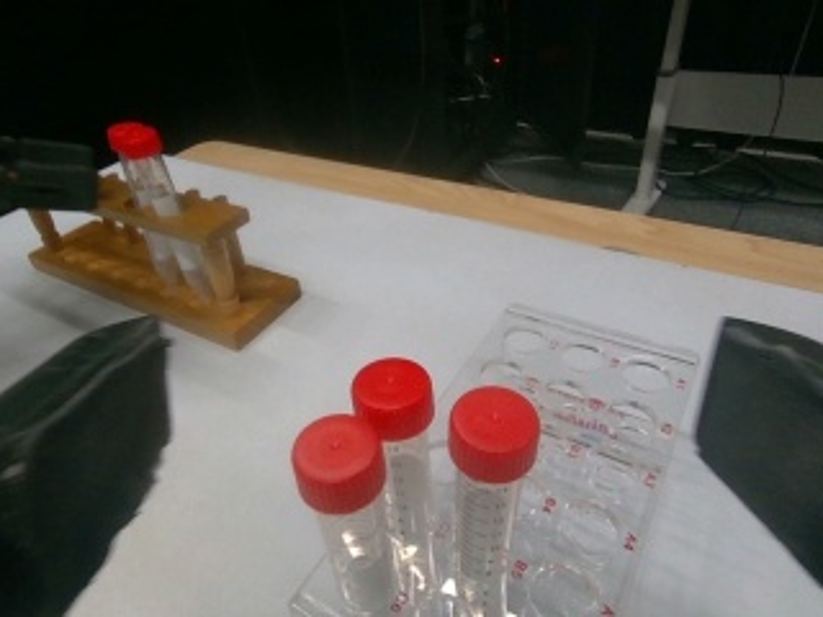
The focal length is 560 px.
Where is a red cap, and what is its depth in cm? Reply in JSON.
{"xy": [495, 430], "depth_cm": 12.6}
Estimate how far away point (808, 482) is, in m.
0.068
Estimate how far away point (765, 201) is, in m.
1.616
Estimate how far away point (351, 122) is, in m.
1.668
